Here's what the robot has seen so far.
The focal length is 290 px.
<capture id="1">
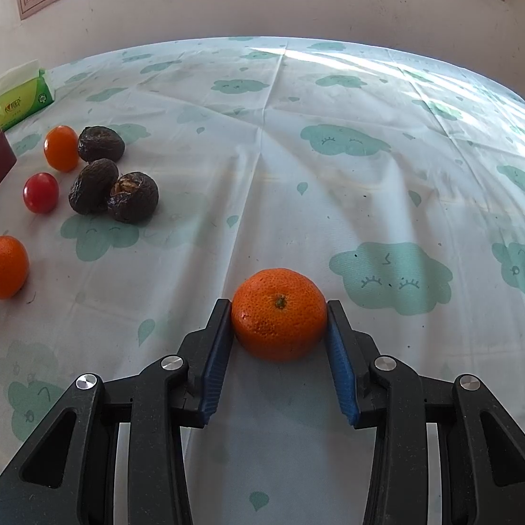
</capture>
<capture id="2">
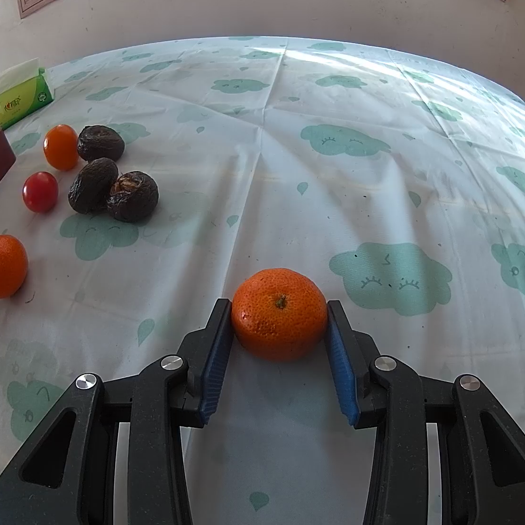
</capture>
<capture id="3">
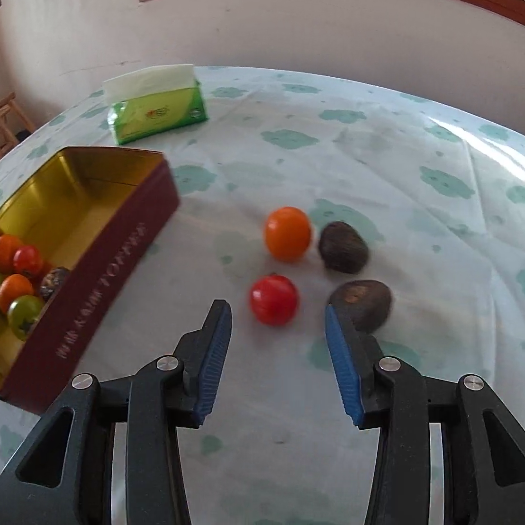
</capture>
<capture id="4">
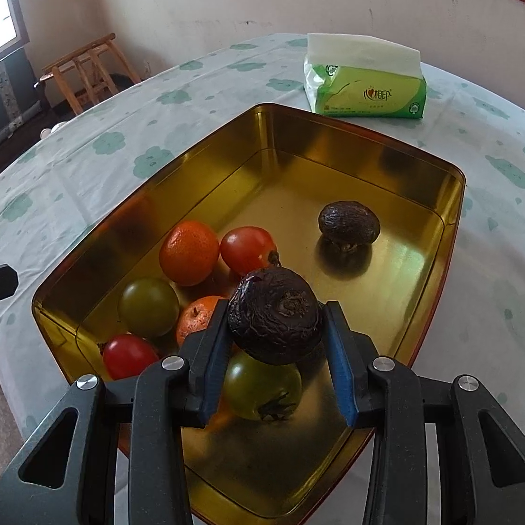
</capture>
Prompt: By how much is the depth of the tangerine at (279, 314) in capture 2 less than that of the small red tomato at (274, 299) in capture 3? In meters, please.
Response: 0.065

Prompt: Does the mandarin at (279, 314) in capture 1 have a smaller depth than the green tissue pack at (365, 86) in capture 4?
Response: Yes.

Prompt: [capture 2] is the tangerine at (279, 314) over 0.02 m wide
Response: Yes.

